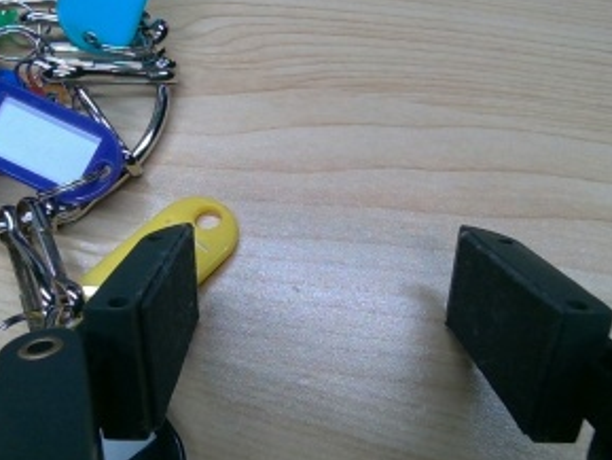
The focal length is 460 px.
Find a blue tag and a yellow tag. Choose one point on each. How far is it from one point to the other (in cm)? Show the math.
Blue tag: pixel (18, 132), depth ≈ 11.4 cm
Yellow tag: pixel (204, 213), depth ≈ 12.1 cm
Offset in the image plane ≈ 4.9 cm
Depth offset = 12.1 − 11.4 = 0.7 cm
Straight-line distance = √(offset in the image plane² + depth offset²) = √(4.9² + 0.7²) = 4.9 cm
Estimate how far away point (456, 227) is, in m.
0.122
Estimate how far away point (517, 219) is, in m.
0.123
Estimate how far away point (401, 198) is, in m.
0.125
